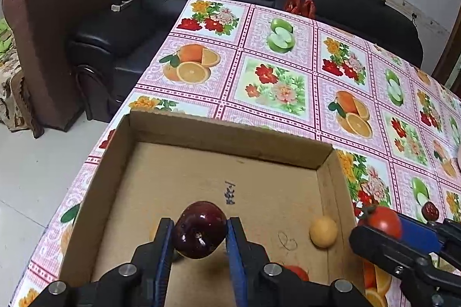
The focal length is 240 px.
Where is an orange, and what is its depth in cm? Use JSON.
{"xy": [188, 72], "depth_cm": 30.2}
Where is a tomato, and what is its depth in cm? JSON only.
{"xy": [381, 217], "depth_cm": 10.7}
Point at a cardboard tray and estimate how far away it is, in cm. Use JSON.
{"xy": [163, 162], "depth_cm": 22.0}
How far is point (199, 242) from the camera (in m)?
0.108
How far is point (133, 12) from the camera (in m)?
1.096
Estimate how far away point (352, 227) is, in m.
0.159
